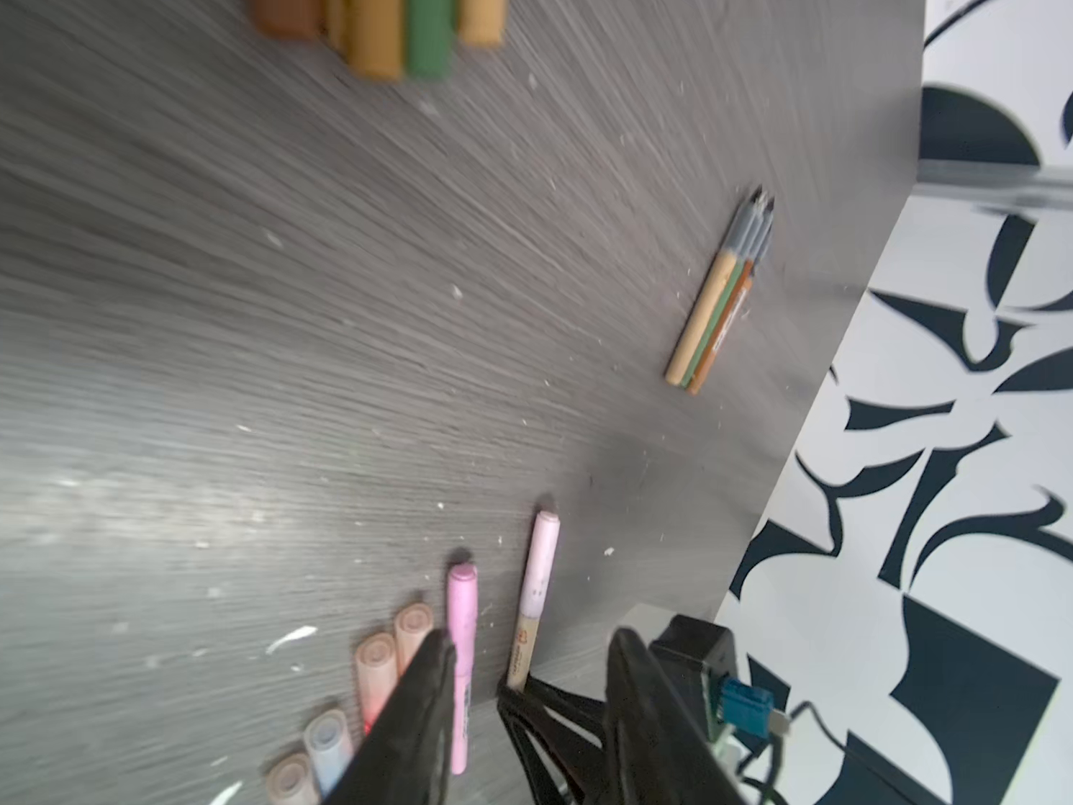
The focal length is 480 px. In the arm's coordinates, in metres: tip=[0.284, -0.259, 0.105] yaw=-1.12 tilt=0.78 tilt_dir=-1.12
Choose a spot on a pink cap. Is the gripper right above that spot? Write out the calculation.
Pink cap: pixel (545, 527)
Where the gripper would land: (313, 455)
Offset right in the picture ≈ 0.101 m
Offset up in the picture ≈ -0.085 m
Picture right, in the arm's axes = (cos(yaw), sin(yaw)) = (cos(-1.12), sin(-1.12)) = (0.436, -0.900)
Picture up, in the arm's axes = (-sin(yaw), cos(yaw)) = (0.900, 0.436)
Move = offset right * picture right + offset up * picture up = 0.101 * (0.436, -0.900) + (-0.085) * (0.900, 0.436) = (-0.032, -0.128) m
Goal = tip + move = (0.284, -0.259) + (-0.032, -0.128) = (0.252, -0.387) m
Length of the move = sqrt((-0.032)^2 + (-0.128)^2) = 0.132 m
Lined up (within 0.02 m)? 0.132 >= 0.02, so no
